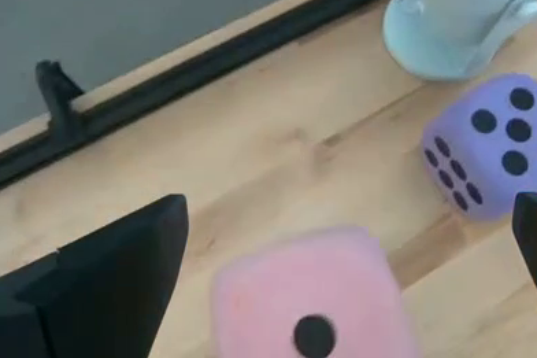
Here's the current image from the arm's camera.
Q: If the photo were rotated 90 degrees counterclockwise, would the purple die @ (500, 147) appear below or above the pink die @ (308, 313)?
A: above
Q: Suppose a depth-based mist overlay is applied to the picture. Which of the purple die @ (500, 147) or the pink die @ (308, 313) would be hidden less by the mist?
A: the pink die
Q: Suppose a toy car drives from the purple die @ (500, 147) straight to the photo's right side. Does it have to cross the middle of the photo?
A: no
